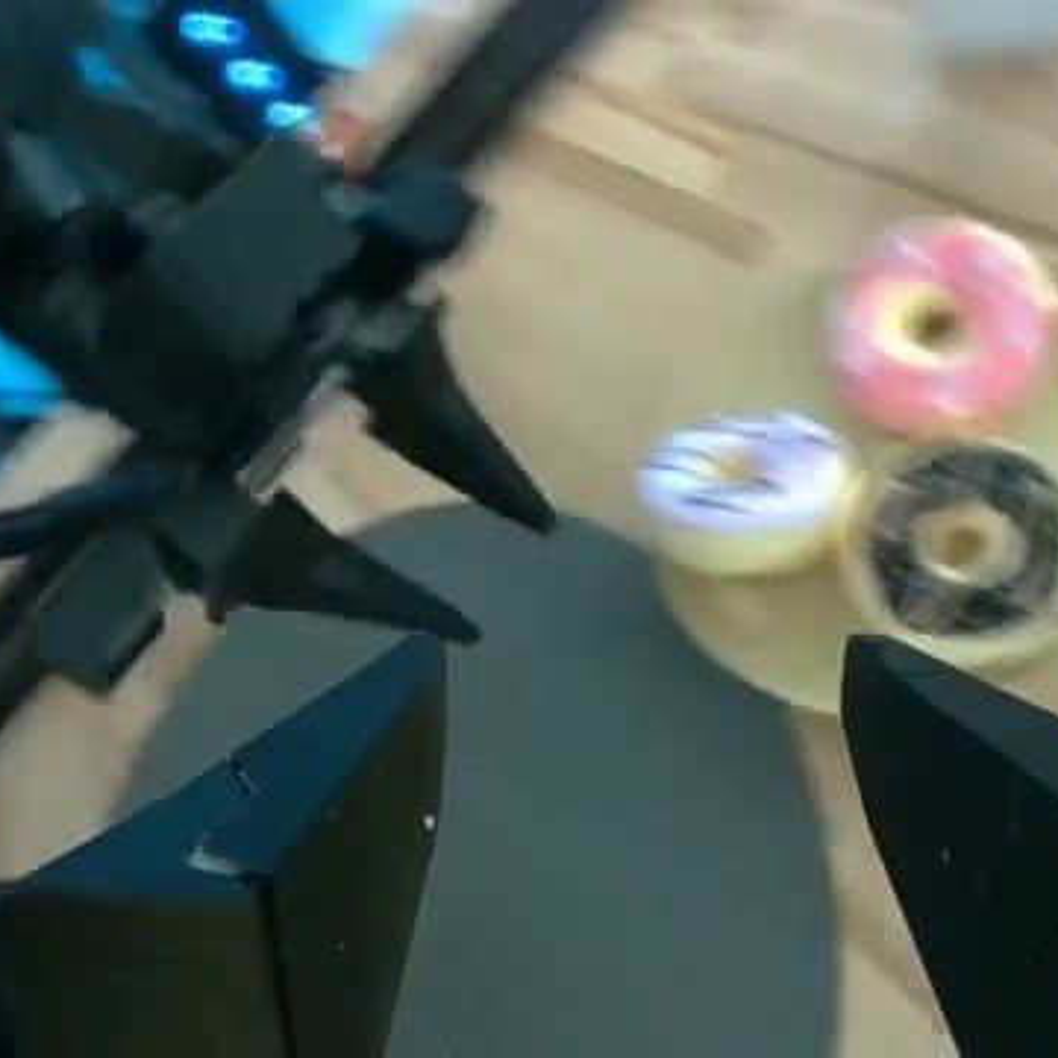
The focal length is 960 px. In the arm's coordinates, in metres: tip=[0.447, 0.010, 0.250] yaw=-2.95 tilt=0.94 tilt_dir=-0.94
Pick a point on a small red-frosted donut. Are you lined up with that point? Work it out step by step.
Small red-frosted donut: at (953, 310)
Where the gripper would land, going straight down: (998, 884)
Offset right in the image ≈ 0.024 m (measured parallel to the ground, though from here the point appears left of the landing spot)
Offset up in the image ≈ 0.198 m
Image right, in the arm's axes = (cos(yaw), sin(yaw)) = (cos(-2.95), sin(-2.95)) = (-0.982, -0.190)
Image up, in the arm's axes = (-sin(yaw), cos(yaw)) = (0.190, -0.982)
Move = offset right × image right + offset up × image up = 0.024 × (-0.982, -0.190) + 0.198 × (0.190, -0.982) = (0.014, -0.199) m
New position = tip + move = (0.447, 0.010) + (0.014, -0.199) = (0.461, -0.189) m
Distance to move = √(0.014² + (-0.199)²) = 0.199 m
Lined up (within 0.02 m)? 0.199 ≥ 0.02, so no
